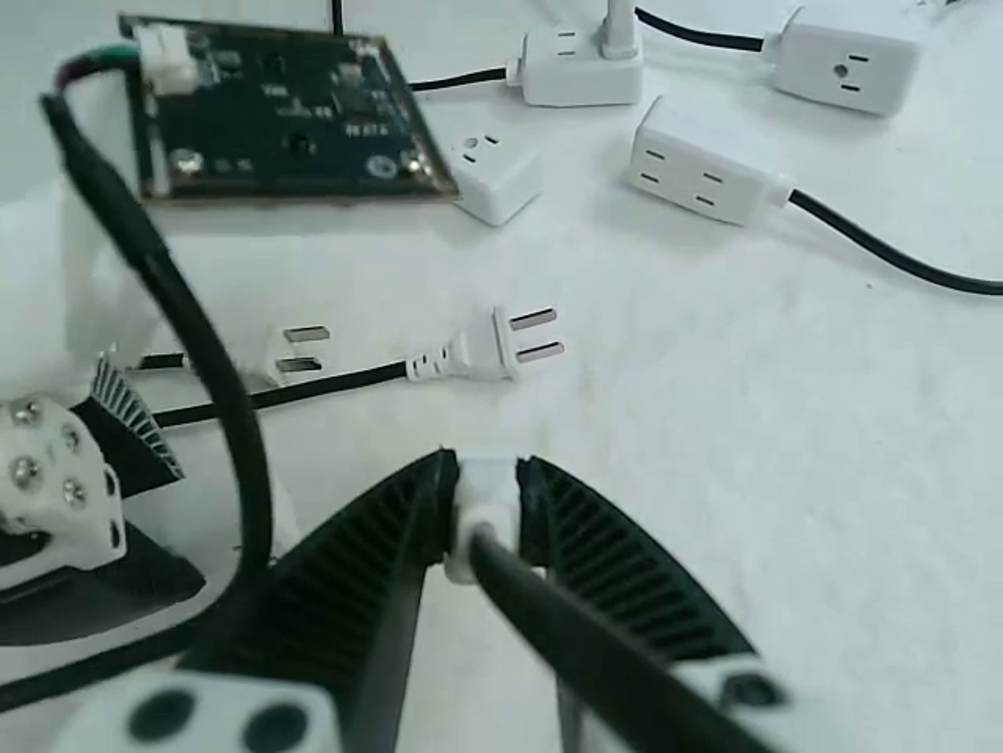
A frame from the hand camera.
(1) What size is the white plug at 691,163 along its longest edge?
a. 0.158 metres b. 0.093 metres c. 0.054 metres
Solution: c
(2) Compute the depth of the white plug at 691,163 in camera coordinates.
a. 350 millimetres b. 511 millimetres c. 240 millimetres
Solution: c
